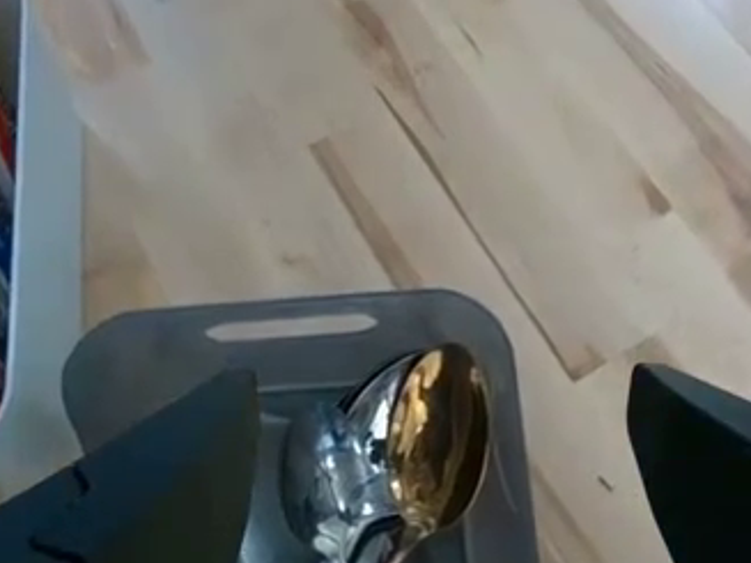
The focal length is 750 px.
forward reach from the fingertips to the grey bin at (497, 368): 5 inches
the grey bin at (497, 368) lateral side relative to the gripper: Right
